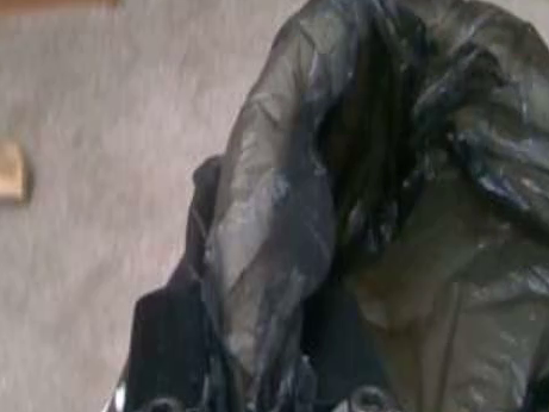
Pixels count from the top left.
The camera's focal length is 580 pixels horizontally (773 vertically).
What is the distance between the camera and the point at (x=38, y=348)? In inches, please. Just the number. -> 22.2
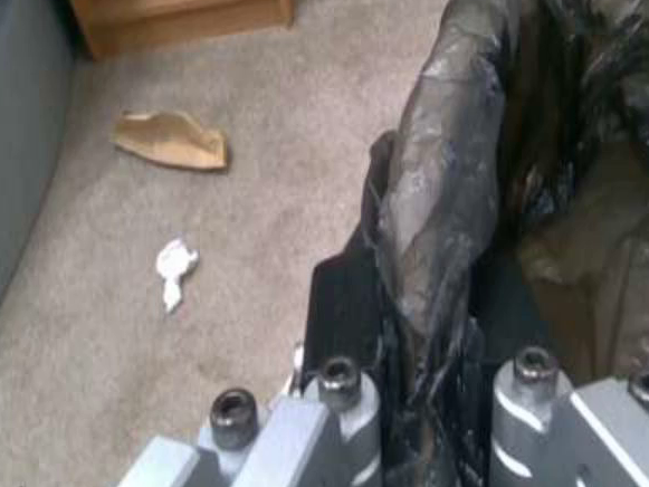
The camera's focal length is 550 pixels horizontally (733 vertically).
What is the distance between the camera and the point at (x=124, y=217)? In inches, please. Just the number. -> 33.2
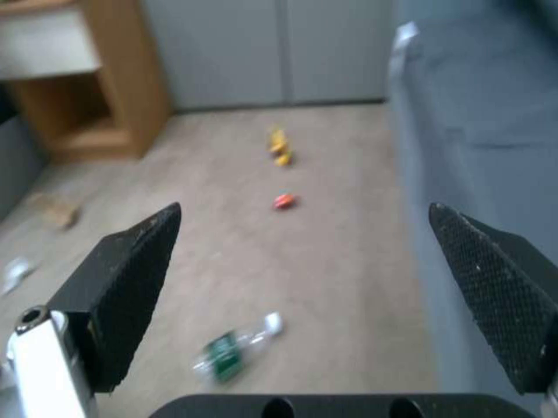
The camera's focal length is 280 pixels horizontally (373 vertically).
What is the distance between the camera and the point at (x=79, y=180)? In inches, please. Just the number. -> 42.8
